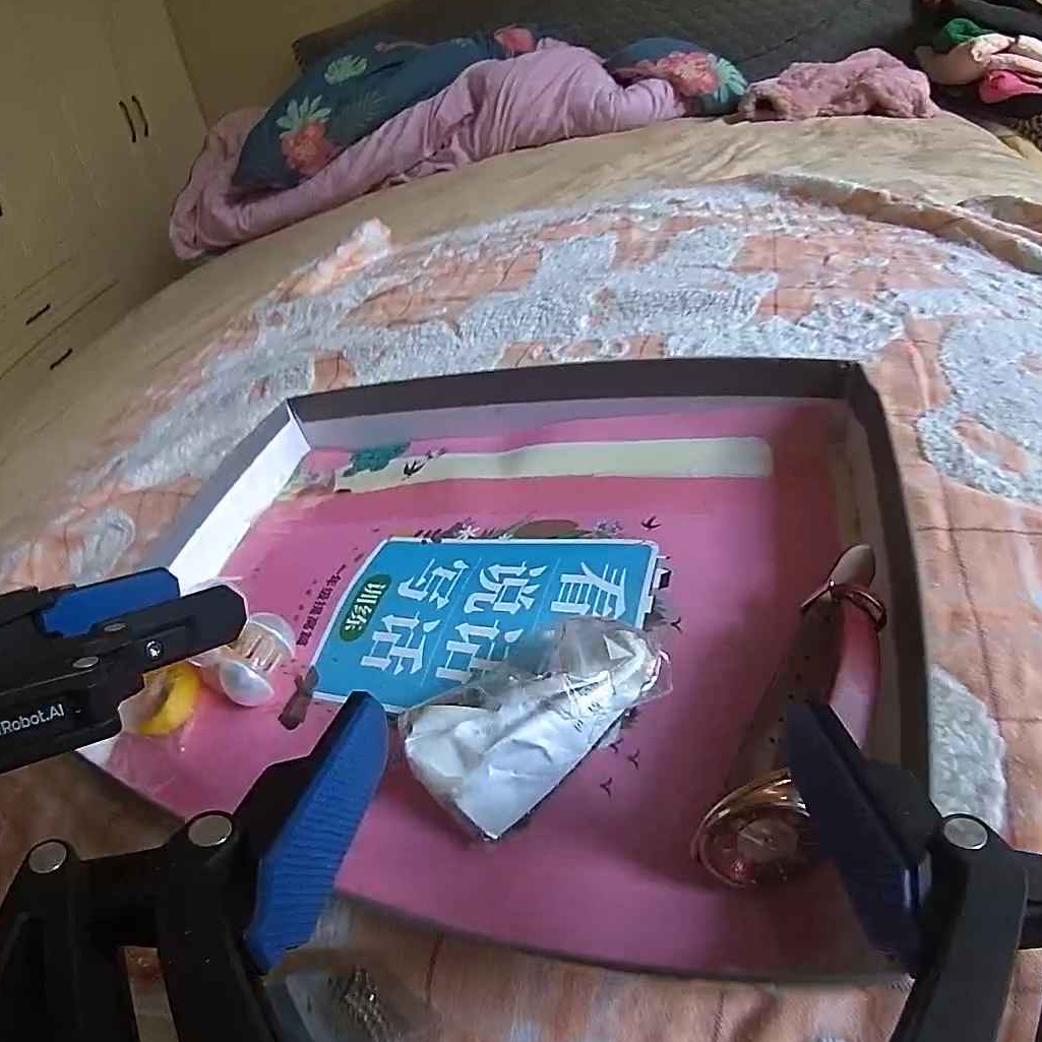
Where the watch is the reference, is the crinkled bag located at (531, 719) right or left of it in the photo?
left

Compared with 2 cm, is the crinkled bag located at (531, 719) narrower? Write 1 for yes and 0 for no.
0

